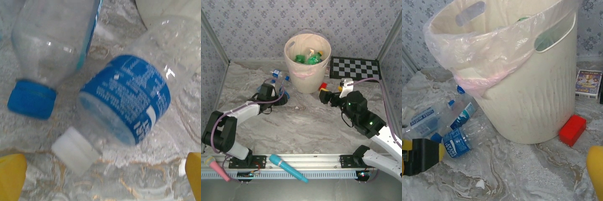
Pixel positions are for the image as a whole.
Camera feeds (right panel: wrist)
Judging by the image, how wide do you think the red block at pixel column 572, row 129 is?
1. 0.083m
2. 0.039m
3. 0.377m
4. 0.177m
2. 0.039m

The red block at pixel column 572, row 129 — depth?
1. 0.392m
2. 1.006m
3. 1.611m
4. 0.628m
1. 0.392m

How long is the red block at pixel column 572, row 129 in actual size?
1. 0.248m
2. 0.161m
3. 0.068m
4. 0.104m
3. 0.068m

